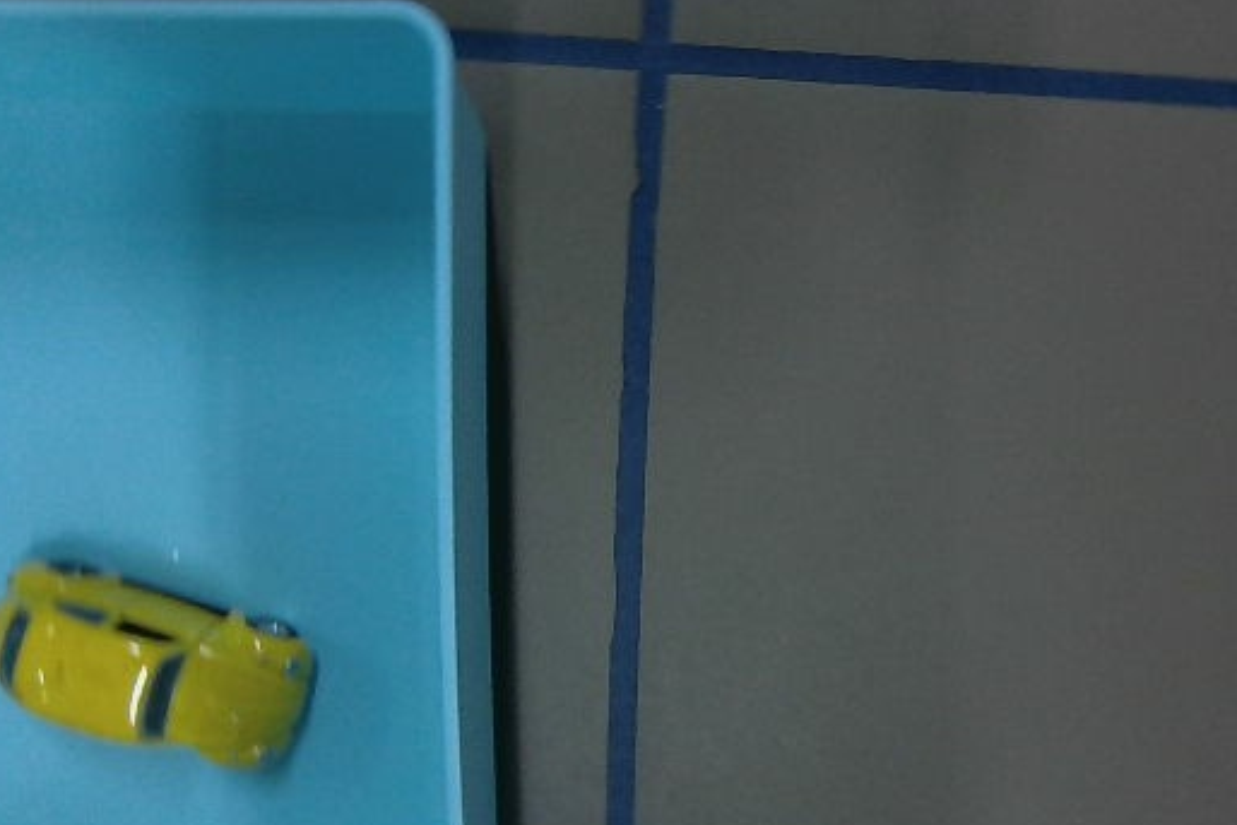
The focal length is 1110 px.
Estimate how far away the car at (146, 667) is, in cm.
35.6
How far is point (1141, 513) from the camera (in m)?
0.411
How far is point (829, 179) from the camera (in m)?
0.396
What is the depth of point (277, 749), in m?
0.390
